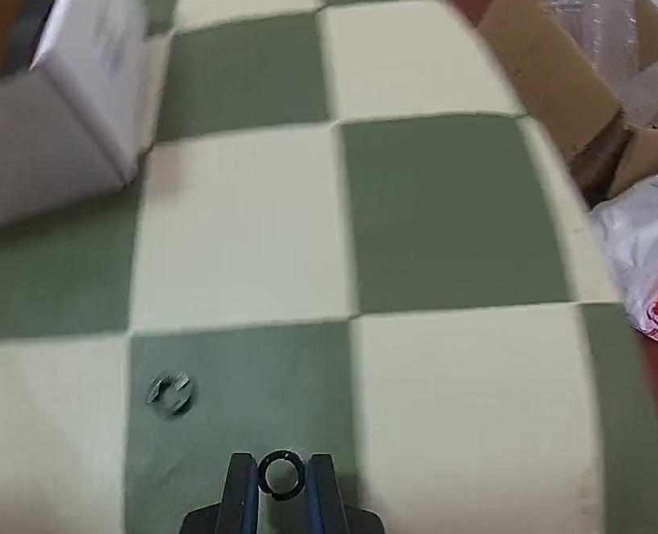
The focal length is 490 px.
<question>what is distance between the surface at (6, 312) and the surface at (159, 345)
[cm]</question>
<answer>About 7.1 cm.</answer>
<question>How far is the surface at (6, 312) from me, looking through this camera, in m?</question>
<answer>About 0.161 m.</answer>
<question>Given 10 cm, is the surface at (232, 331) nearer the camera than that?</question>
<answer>No.</answer>
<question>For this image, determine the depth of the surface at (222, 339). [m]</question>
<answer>About 0.151 m.</answer>
